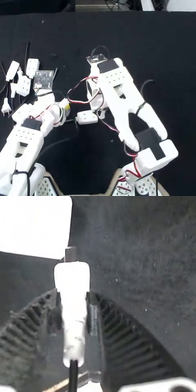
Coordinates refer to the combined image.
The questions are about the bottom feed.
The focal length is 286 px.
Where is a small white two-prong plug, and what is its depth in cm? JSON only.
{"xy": [72, 294], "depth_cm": 12.8}
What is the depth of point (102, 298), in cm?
12.5
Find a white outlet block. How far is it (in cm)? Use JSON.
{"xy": [20, 228], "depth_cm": 14.1}
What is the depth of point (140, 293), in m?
0.19
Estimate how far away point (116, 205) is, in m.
0.15
